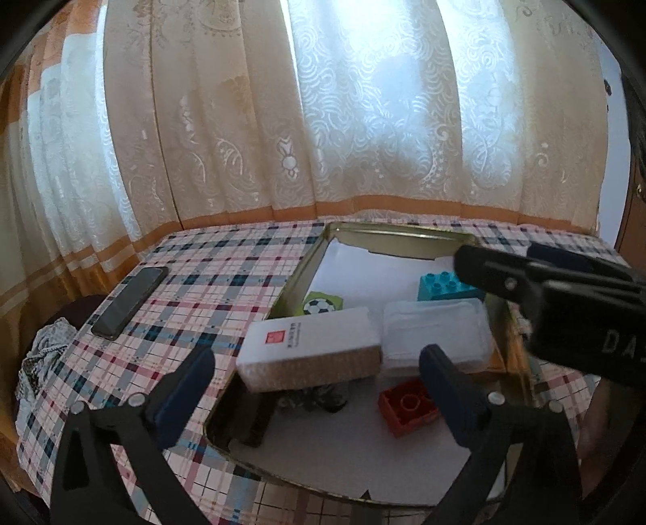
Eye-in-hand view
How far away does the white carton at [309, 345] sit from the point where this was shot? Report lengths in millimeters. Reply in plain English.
Maybe 126mm.
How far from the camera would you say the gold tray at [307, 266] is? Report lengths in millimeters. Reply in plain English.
The depth is 260mm.
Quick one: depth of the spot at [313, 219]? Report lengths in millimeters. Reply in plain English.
459mm.
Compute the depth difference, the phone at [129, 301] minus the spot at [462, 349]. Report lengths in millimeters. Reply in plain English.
About 156mm further away.
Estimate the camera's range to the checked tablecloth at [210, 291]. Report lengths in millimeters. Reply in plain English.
The camera is 307mm from the checked tablecloth at [210, 291].
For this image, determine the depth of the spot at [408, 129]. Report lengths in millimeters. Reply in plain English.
Somewhere near 341mm.
